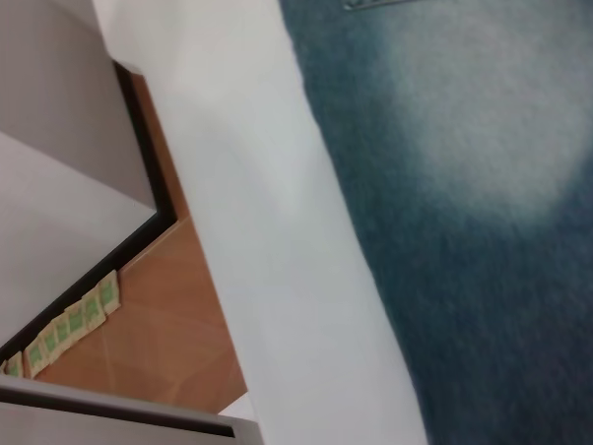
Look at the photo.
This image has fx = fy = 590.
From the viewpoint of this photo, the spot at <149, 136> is 1741 mm away.
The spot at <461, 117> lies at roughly 265 mm from the camera.
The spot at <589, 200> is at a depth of 221 mm.
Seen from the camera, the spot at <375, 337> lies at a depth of 251 mm.
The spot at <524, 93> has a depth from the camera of 252 mm.
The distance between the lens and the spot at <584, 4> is 252 mm.
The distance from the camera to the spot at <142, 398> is 1411 mm.
